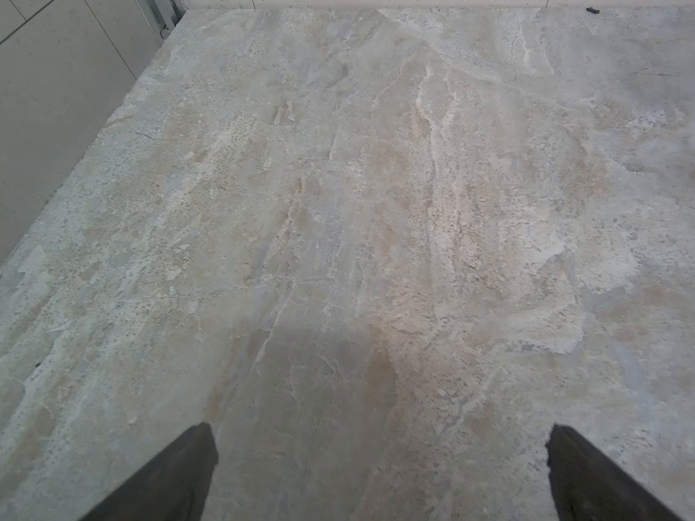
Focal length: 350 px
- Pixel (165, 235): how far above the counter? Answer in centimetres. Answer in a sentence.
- Its height is 0.0 cm.
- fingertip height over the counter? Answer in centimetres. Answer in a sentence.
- I'd estimate 5.4 cm.
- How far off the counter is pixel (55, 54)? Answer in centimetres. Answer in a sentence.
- Its height is 1.8 cm.
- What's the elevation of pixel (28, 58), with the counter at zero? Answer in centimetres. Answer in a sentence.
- It's 2.7 cm up.
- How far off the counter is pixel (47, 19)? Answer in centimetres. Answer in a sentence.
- Its height is 3.6 cm.
